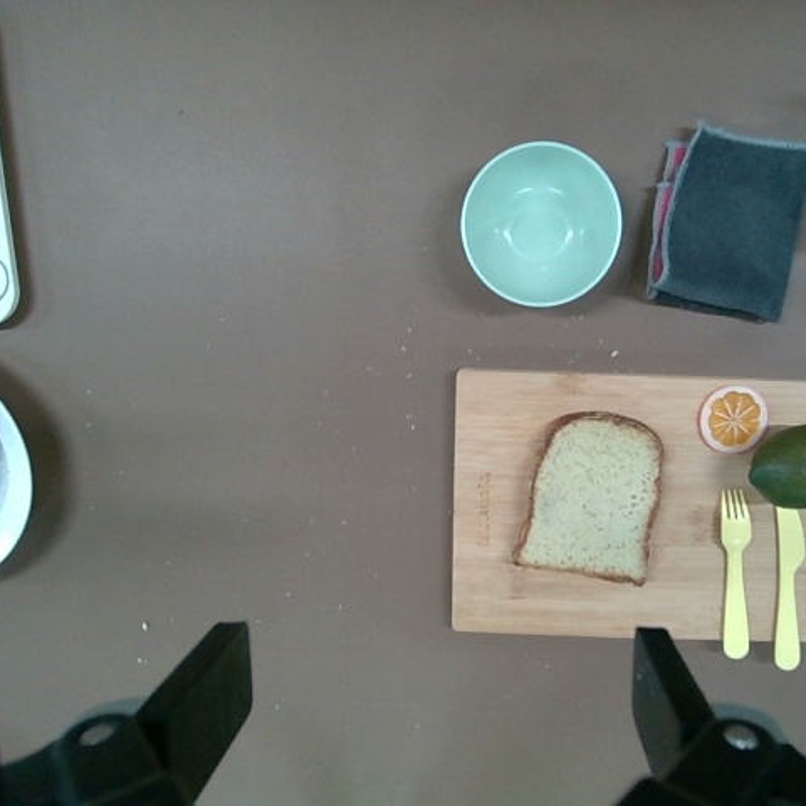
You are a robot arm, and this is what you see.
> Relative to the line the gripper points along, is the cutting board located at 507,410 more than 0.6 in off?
yes
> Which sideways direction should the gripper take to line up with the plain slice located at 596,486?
right
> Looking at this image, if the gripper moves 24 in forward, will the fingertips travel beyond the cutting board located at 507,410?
yes
